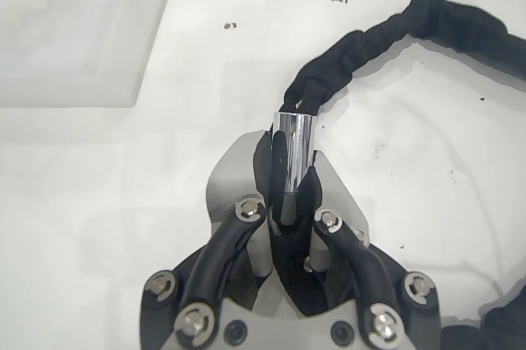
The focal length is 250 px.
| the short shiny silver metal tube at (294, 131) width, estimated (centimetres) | 1.6 |
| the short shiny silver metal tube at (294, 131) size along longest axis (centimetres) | 5.1 |
